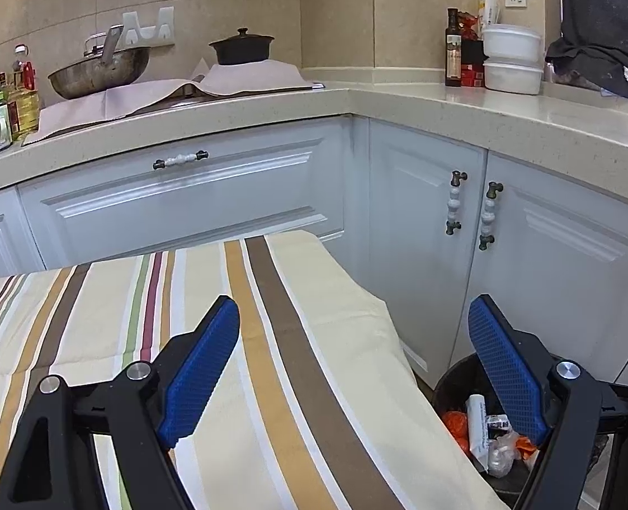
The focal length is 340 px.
Question: Give me the range from the camera to the point at (330,433). In m, please.
Answer: 0.235 m

Question: Compared with the point at (232,390), is the bin near (447,384) farther from the camera? Yes or no?
Answer: Yes

Question: Looking at this photo, what's the depth of the striped tablecloth near (74,342) in m?
Answer: 0.315 m

Question: From the camera, how far is the point at (286,447) in m?
Answer: 0.226 m

